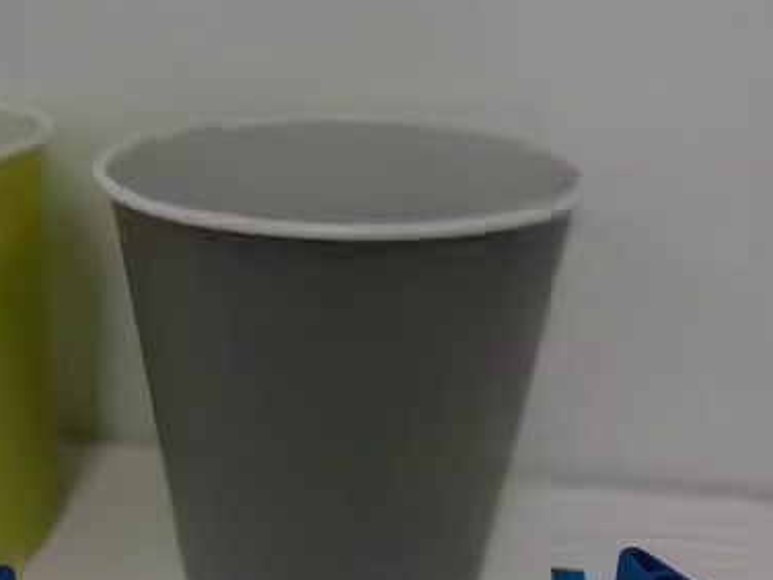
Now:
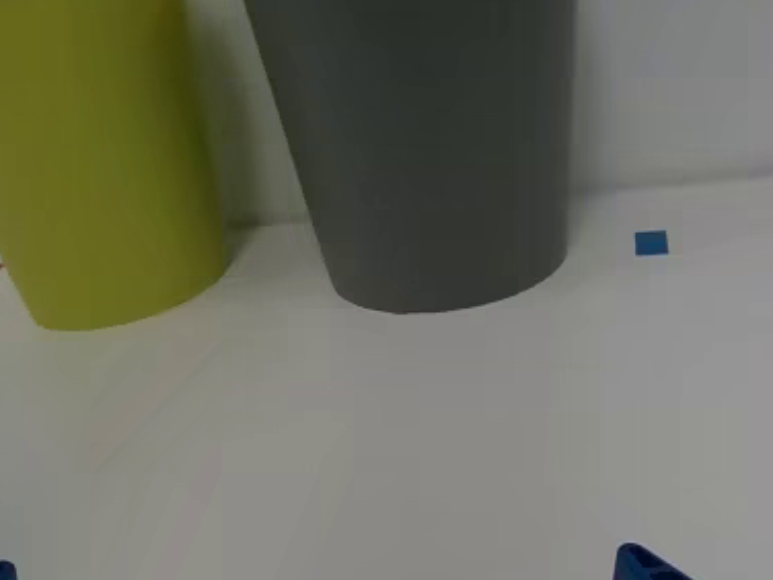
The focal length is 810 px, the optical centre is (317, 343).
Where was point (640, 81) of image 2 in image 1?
[570, 377]
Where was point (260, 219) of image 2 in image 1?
[107, 437]
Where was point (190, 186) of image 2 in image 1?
[21, 446]
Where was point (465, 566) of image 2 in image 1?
out of view
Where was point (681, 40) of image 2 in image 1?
[621, 345]
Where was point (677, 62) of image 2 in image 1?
[612, 366]
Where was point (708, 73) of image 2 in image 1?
[642, 382]
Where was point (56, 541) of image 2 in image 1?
out of view
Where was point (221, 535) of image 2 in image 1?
out of view
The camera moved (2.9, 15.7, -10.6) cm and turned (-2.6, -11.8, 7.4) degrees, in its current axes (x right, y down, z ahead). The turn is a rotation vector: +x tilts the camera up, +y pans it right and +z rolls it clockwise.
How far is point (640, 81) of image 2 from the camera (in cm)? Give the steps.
Match in image 1: (570, 377)
Lens distortion: small
Corrected for the turn = (570, 377) rotated by (2.6, 11.8, -7.4) degrees = (768, 294)
Parallax in y = 294 - 81 = 213 px
Pixels from centre = 294 - 343 = -49 px
Depth = (focal length · move down - pixels from centre · move ahead) / parallax = (810 · 15.7 - (-49) · (-10.6)) / 213 = (12717 - 519.4) / 213 = 12197.6 / 213 = 57.3 cm
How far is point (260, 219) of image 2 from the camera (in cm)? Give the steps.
Match in image 1: (107, 437)
Lens distortion: small
Corrected for the turn = (107, 437) rotated by (2.6, 11.8, -7.4) degrees = (289, 412)
Parallax in y = 412 - 219 = 193 px
Pixels from centre = 412 - 343 = 69 px
Depth = (focal length · move down - pixels from centre · move ahead) / parallax = (810 · 15.7 - 69 · (-10.6)) / 193 = (12717 - (-731.4)) / 193 = 13448.4 / 193 = 69.7 cm
